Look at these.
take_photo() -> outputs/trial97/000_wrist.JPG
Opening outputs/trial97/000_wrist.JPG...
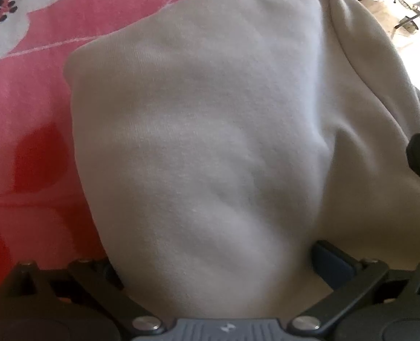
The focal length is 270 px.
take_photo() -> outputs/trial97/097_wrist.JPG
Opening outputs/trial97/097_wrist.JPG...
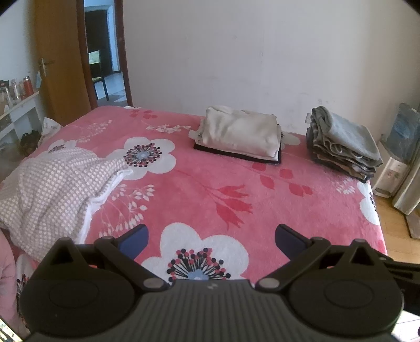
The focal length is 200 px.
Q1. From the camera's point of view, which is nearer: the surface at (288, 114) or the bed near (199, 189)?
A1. The bed near (199, 189).

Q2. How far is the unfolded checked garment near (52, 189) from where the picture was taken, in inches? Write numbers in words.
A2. Fourteen inches.

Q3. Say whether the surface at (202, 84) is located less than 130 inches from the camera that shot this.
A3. Yes.

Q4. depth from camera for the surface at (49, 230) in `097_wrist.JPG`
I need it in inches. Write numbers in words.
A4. Fourteen inches.

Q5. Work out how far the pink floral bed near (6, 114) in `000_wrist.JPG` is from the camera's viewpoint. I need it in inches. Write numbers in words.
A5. Six inches.

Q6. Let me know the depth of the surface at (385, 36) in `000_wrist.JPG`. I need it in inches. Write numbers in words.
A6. Six inches.

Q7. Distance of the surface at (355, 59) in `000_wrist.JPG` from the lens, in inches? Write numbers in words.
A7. Six inches.

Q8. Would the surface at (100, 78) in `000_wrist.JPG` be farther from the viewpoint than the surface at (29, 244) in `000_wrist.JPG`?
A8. No.

